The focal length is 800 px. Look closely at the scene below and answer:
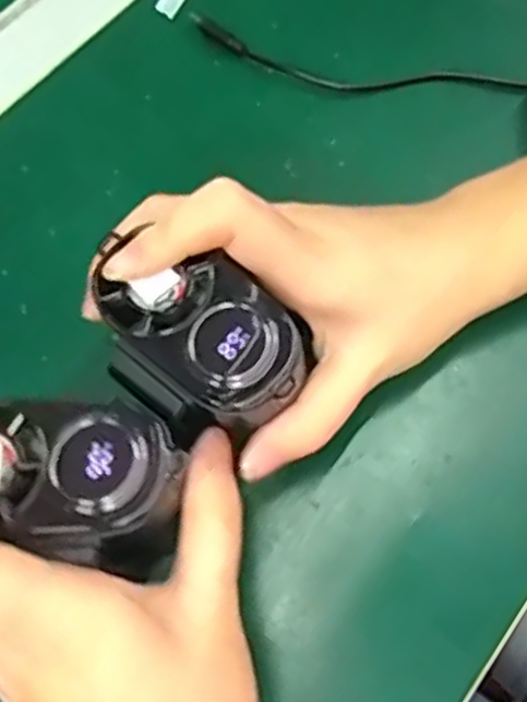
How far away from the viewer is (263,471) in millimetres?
258

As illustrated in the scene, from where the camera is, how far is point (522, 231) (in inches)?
10.95

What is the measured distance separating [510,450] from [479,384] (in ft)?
0.09

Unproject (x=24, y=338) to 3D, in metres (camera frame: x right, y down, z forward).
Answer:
(-0.092, -0.006, 0.335)

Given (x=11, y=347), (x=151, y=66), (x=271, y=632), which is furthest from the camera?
(x=151, y=66)

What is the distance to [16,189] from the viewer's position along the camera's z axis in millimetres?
351

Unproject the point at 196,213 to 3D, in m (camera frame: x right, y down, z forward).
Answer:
(-0.018, -0.040, 0.235)

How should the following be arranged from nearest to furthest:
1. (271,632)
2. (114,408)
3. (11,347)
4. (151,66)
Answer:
1. (114,408)
2. (271,632)
3. (11,347)
4. (151,66)

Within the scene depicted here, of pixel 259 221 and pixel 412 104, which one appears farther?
pixel 412 104

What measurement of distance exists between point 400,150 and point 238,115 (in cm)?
7.5

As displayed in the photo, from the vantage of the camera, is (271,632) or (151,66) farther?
(151,66)

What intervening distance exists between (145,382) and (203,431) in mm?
24

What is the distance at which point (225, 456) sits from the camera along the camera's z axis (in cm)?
26.0

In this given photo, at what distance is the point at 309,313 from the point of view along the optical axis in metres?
0.26

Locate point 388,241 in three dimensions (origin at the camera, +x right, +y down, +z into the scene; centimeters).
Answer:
(4.4, -3.8, 27.2)

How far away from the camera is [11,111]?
0.36 metres

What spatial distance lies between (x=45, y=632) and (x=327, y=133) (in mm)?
226

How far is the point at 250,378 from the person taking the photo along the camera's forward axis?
0.779ft

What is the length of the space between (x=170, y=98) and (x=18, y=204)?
0.262ft

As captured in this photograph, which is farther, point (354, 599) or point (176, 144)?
point (176, 144)

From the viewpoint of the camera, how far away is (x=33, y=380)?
0.33 m

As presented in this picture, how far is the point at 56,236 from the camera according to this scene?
1.137 feet

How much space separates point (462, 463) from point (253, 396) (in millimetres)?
111
